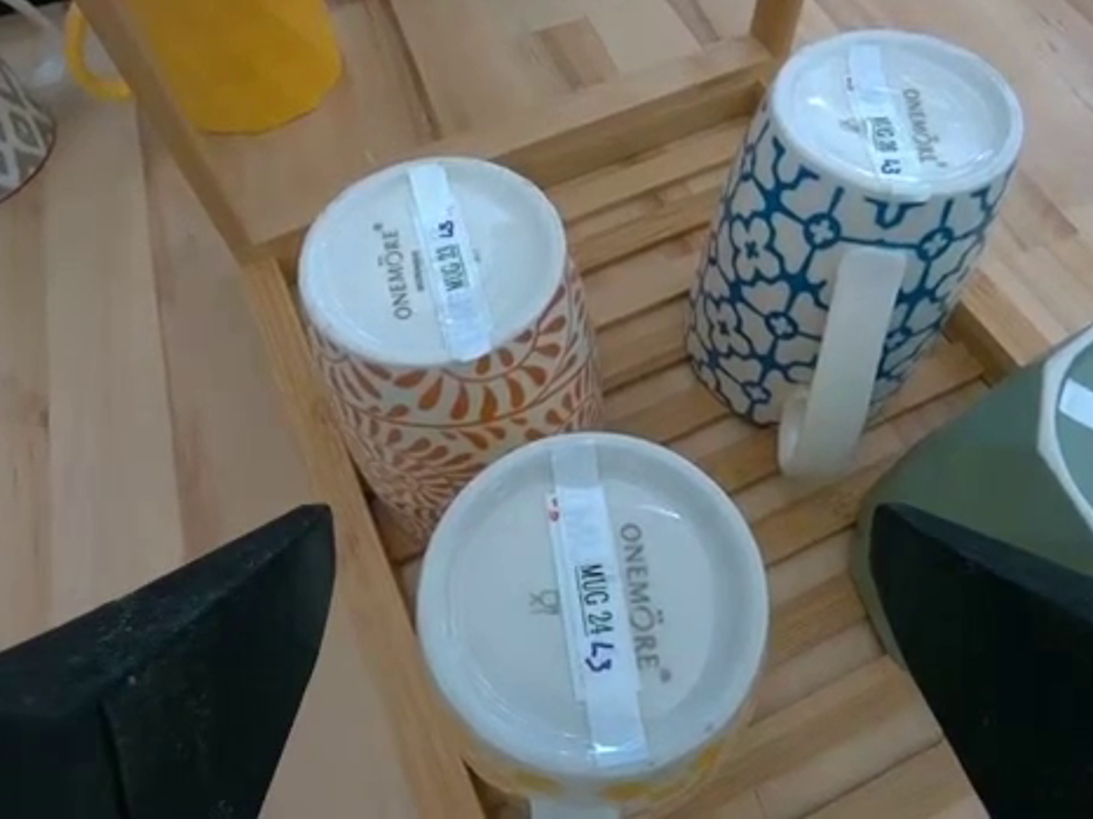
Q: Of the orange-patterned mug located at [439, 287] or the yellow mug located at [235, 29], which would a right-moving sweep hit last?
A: the orange-patterned mug
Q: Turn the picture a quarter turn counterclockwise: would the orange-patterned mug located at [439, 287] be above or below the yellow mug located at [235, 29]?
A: above
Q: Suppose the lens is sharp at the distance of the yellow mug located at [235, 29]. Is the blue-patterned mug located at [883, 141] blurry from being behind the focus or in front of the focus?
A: in front of the focus
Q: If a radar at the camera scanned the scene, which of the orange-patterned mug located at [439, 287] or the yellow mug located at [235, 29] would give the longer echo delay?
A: the yellow mug
